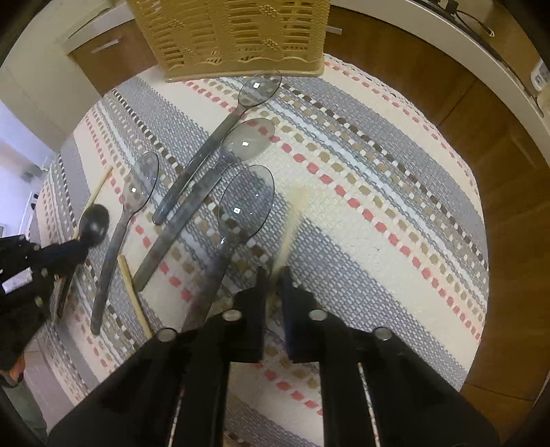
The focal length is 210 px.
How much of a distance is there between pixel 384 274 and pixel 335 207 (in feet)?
0.191

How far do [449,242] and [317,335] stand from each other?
143 mm

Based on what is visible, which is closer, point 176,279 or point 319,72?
point 176,279

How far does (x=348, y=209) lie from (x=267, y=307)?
0.085 metres

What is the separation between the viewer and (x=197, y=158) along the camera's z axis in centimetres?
15.3

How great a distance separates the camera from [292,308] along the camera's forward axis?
3.42 inches

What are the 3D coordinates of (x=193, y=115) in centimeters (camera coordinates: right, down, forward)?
(-7.5, -10.2, 16.9)

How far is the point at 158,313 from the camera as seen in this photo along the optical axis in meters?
0.126

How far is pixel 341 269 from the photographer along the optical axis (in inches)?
5.15

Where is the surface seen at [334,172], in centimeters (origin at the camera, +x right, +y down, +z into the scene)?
(4.4, -3.8, 14.8)

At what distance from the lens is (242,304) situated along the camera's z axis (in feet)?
0.294

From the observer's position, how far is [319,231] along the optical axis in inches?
5.42

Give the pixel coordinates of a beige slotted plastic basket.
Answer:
(234, 38)

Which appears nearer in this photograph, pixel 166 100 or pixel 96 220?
pixel 96 220

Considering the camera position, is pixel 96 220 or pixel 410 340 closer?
pixel 410 340

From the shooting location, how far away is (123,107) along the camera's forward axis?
0.184 m

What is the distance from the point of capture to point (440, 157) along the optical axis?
0.148 metres

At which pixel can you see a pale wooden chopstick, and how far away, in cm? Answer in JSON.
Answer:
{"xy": [292, 227], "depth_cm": 13.9}

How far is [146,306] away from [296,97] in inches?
8.45
